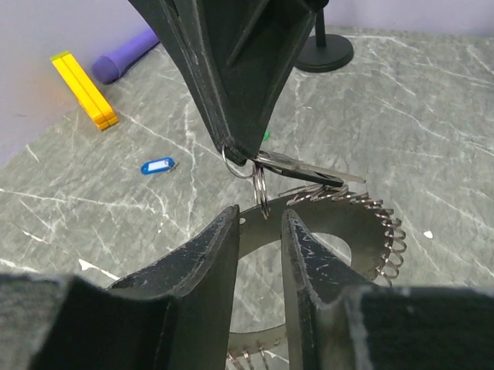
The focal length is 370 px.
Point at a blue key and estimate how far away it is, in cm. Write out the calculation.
Pixel: (161, 165)
Edge pixels: (141, 169), (175, 162)
Span in pixels = sqrt((175 - 141)^2 + (169 - 162)^2) = 35 px
Real span ≈ 4.9 cm
Depth = focal length * real span / span in pixels = 370 * 4.9 / 35 = 51.8 cm
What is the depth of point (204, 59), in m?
0.136
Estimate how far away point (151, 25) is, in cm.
15.5
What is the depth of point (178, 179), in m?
0.501
